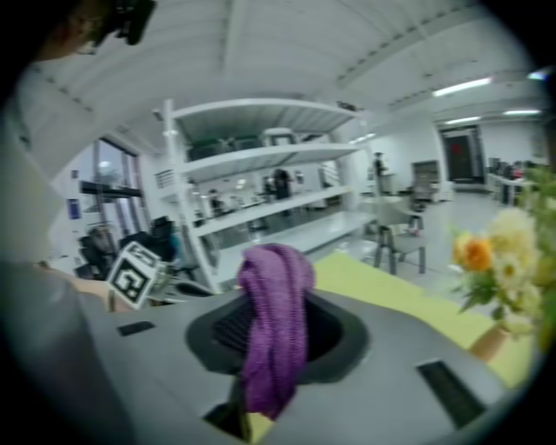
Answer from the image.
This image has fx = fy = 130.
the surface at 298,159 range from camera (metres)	1.40
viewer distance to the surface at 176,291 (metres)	0.17
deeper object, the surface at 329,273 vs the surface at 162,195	surface at 162,195
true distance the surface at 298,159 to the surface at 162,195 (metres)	7.31
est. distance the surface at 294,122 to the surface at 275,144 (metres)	0.54
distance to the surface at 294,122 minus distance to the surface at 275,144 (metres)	0.22
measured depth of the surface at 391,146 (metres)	3.26
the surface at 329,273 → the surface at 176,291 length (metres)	0.51
